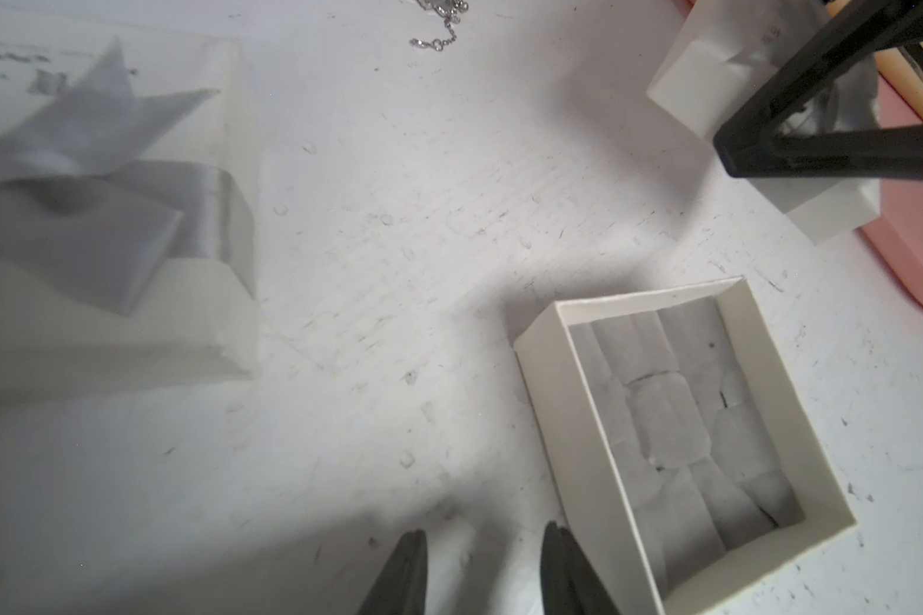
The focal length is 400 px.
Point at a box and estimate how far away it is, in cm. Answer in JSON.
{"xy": [591, 492], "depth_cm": 10.1}
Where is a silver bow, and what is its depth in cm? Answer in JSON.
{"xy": [53, 200], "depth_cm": 6.8}
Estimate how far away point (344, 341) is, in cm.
11.4
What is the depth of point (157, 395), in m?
0.097
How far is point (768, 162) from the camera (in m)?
0.117
